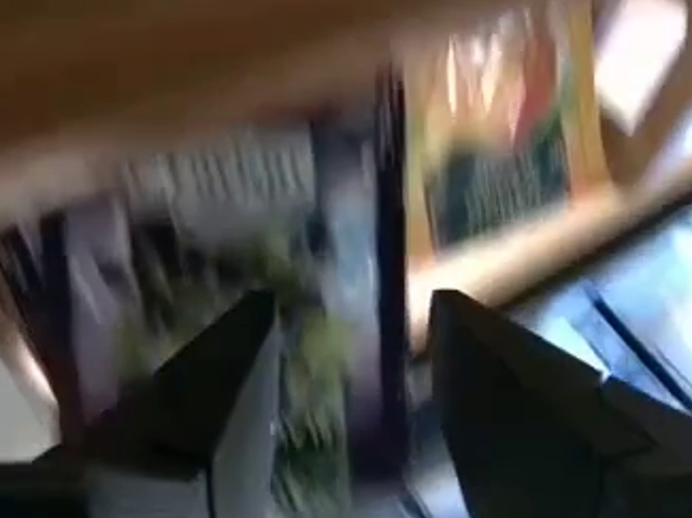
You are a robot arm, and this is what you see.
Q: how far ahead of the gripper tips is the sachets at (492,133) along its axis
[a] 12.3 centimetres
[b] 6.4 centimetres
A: [b]
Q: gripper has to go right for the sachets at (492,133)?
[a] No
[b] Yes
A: [b]
